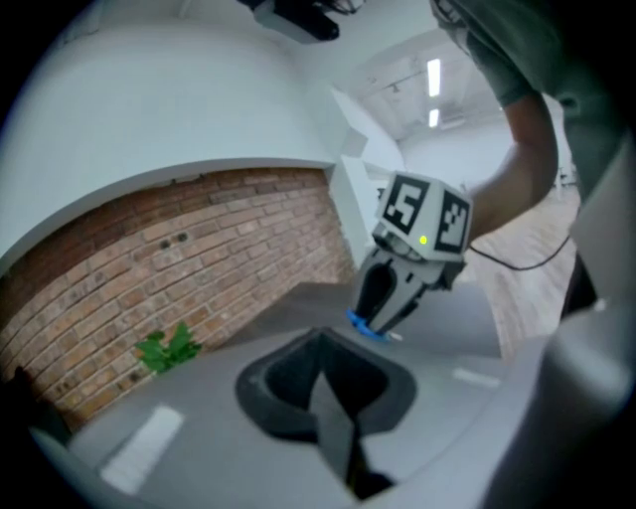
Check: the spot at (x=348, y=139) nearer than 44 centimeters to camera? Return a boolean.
False

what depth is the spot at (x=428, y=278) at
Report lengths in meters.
It's roughly 0.121 meters from the lens.

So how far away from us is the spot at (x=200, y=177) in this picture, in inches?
17.8 inches or so.

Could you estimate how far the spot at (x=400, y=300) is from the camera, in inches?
Estimated at 5.4 inches.

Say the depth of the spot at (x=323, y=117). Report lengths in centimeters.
Roughly 86.1 centimeters from the viewpoint.

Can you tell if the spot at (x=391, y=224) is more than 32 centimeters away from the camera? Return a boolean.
False

